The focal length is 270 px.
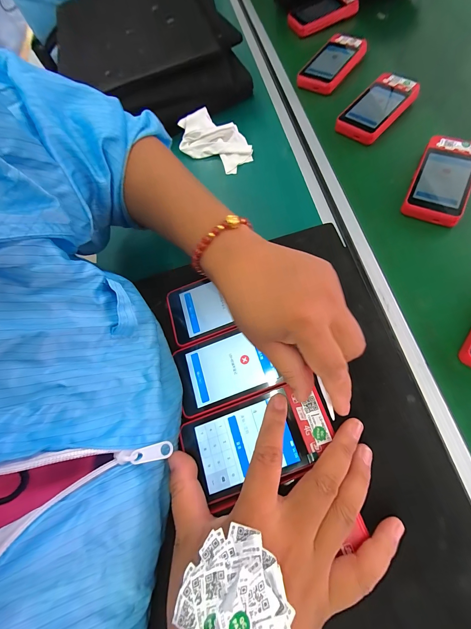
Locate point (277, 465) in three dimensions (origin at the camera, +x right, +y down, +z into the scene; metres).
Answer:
(0.030, 0.101, 0.181)

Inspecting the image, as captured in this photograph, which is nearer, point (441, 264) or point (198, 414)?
point (198, 414)

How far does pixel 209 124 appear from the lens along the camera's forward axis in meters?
0.399

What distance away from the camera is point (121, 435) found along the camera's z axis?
173 millimetres

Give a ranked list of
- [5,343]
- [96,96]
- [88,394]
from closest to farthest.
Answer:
[5,343]
[88,394]
[96,96]

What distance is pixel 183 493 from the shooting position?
0.194 meters

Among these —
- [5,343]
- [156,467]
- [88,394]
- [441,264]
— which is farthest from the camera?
[441,264]

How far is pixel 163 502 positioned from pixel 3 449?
0.109 meters

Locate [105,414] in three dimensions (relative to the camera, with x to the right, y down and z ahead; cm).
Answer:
(-8.1, 6.3, 17.9)

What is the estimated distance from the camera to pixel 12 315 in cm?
16.8

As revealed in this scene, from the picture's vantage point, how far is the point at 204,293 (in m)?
0.316

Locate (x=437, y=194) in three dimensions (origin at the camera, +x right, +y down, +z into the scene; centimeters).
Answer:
(24.2, -14.4, 29.3)

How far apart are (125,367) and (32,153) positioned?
0.154 meters

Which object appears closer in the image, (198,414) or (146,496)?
(146,496)

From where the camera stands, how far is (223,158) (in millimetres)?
396

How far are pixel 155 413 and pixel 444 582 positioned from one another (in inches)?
8.88

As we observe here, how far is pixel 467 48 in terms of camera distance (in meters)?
0.997

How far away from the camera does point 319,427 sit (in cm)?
20.3

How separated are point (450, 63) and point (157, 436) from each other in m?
1.771

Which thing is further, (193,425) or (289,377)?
(193,425)

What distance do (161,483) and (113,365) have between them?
0.303 ft

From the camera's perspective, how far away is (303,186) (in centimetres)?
41.7

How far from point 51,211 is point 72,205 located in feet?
0.165
